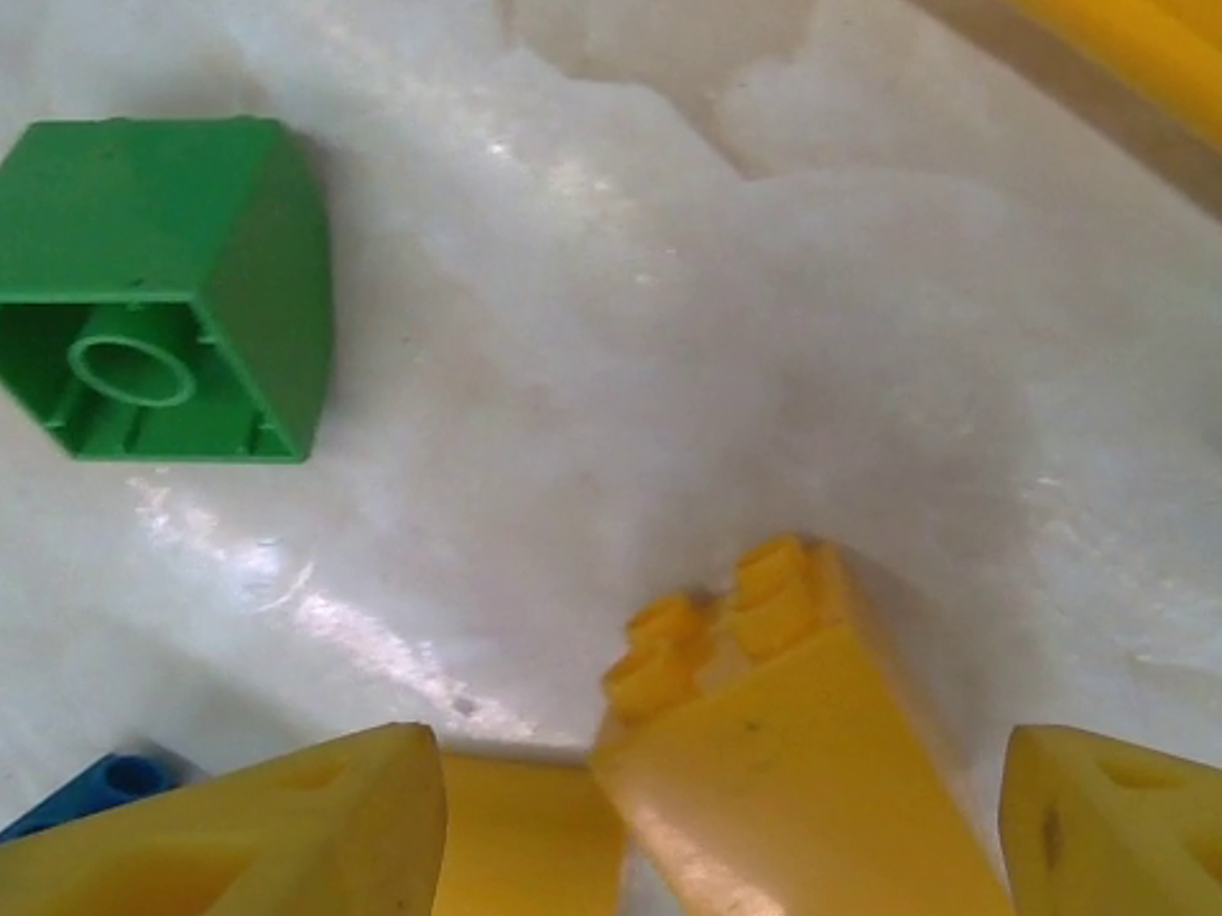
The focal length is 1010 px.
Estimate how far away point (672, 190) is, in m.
0.128
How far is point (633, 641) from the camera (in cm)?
13.1
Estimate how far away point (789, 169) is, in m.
0.127
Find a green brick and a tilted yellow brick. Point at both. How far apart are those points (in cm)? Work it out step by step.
Green brick: pixel (144, 297), depth ≈ 10.2 cm
Tilted yellow brick: pixel (794, 794), depth ≈ 10.4 cm
Offset in the image plane ≈ 8.4 cm
Depth offset = 10.4 - 10.2 = 0.2 cm
Distance = √(offset in the image plane² + depth offset²) = √(8.4² + 0.2²) = 8.4 cm
